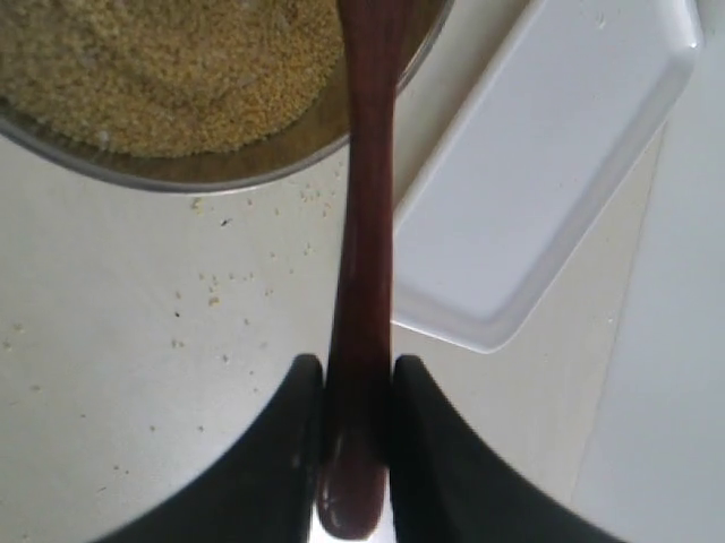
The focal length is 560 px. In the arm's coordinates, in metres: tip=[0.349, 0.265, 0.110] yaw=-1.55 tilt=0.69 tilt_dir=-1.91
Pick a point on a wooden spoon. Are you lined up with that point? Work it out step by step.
Wooden spoon: at (351, 489)
Going straight down, the gripper lands at: (151, 188)
Error right in the image ~ -0.013 m, after correcting for the viewing angle (in raw pixels, the point is right of the landing spot)
Error up in the image ~ -0.003 m
Image right, in the arm's axes = (cos(yaw), sin(yaw)) = (cos(-1.55), sin(-1.55)) = (0.021, -1.000)
Image up, in the arm's axes = (-sin(yaw), cos(yaw)) = (1.000, 0.021)
Move = error right * image right + error up * image up = -0.013 * (0.021, -1.000) + (-0.003) * (1.000, 0.021) = (-0.003, 0.013) m
Goal = tip + move = (0.349, 0.265) + (-0.003, 0.013) = (0.346, 0.278) m
Distance to move = sqrt((-0.003)**2 + 0.013**2) = 0.013 m
Lined up (within 0.02 m)? 0.013 < 0.02, so yes
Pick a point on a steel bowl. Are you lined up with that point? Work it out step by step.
Steel bowl: at (318, 132)
Going straight down, the gripper lands at: (151, 188)
Error right in the image ~ 0.030 m
Error up in the image ~ 0.034 m
Image right, in the arm's axes = (cos(yaw), sin(yaw)) = (cos(-1.55), sin(-1.55)) = (0.021, -1.000)
Image up, in the arm's axes = (-sin(yaw), cos(yaw)) = (1.000, 0.021)
Move = error right * image right + error up * image up = 0.030 * (0.021, -1.000) + 0.034 * (1.000, 0.021) = (0.035, -0.029) m
Goal = tip + move = (0.349, 0.265) + (0.035, -0.029) = (0.384, 0.236) m
Distance to move = sqrt(0.035**2 + (-0.029)**2) = 0.045 m
Lined up (within 0.02 m)? 0.045 >= 0.02, so no
